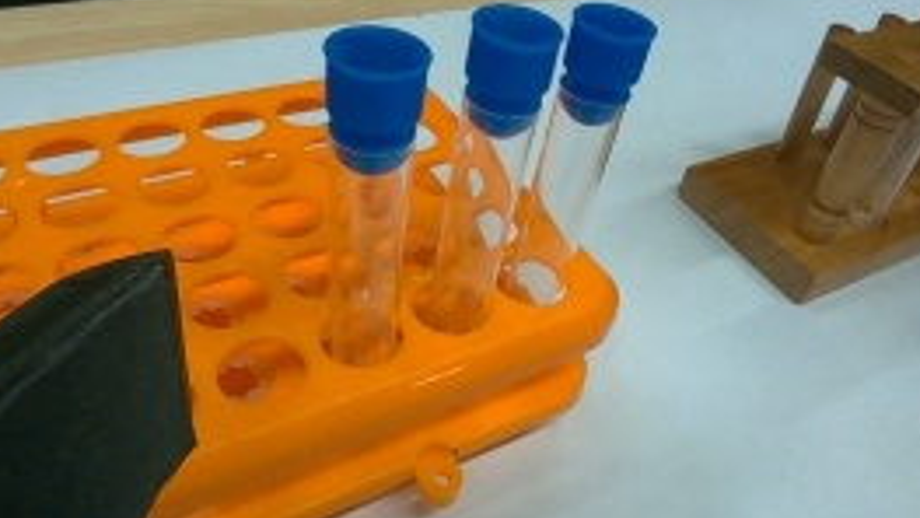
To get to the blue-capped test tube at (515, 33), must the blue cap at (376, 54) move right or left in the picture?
right

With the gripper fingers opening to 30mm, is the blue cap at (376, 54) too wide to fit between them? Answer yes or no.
no

